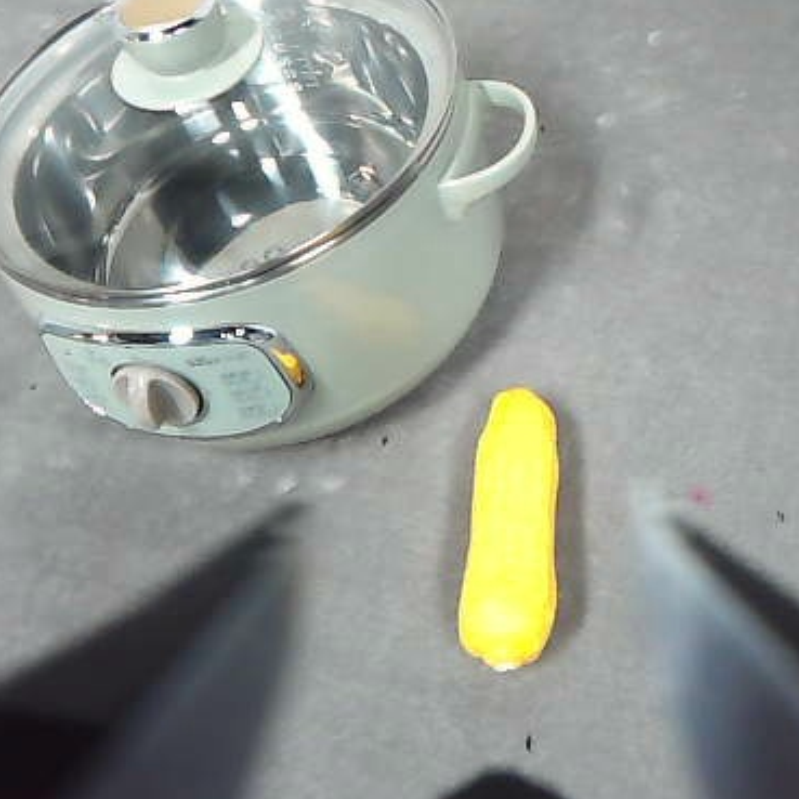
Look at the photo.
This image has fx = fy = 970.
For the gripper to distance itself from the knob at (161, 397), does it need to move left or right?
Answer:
Right.
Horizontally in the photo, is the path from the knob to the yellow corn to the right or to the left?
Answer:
Right.
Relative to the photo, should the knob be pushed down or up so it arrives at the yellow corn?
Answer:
Down.
